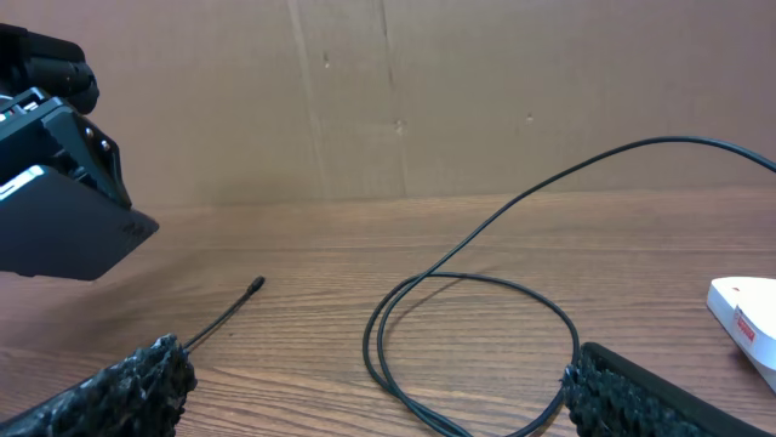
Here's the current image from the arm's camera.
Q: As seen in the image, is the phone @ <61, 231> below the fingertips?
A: No
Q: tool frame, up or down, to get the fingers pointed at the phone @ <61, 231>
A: down
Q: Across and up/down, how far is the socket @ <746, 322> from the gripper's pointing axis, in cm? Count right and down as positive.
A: (24.9, 10.7)
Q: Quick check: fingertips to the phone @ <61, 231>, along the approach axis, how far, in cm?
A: 16.6
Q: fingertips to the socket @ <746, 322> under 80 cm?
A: Yes
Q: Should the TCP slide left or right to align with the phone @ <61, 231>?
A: left
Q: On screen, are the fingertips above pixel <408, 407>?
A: Yes
